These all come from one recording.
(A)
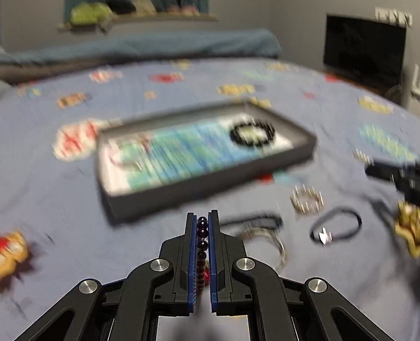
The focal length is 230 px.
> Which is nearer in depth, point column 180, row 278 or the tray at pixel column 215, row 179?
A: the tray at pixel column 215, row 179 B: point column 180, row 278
B
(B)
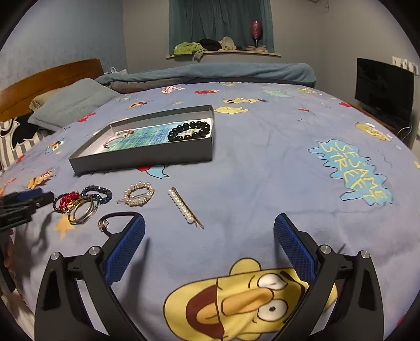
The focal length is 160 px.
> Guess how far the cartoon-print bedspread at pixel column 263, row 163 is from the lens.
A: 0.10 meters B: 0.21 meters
B
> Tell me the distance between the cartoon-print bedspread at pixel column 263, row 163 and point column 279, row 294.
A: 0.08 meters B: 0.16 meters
B
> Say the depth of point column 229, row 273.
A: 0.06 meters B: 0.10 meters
B
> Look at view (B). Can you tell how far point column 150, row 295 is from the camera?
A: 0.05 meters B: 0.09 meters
B
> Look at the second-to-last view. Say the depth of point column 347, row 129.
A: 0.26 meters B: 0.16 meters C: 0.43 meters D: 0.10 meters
C
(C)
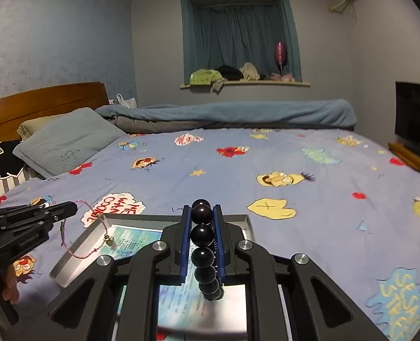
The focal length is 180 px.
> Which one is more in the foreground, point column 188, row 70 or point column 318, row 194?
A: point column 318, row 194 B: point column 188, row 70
A
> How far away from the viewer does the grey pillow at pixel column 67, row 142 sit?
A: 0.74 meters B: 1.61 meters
A
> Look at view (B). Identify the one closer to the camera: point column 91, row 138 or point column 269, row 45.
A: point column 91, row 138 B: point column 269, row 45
A
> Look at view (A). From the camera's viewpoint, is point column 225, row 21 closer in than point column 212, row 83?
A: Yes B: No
B
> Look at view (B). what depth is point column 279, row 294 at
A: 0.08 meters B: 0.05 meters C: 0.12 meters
A
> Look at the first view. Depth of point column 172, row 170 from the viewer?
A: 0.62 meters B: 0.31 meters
B
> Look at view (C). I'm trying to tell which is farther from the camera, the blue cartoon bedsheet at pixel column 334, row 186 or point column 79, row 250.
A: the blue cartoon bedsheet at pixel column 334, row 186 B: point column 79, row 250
A
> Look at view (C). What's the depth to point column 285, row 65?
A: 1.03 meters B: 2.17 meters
B
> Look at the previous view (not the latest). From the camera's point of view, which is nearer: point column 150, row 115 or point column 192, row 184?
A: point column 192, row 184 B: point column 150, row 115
A
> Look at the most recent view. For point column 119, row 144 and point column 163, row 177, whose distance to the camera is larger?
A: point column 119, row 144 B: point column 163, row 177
A
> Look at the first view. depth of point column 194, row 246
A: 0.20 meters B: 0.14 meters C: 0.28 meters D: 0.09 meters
D
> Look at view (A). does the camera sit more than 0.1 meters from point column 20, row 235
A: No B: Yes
B
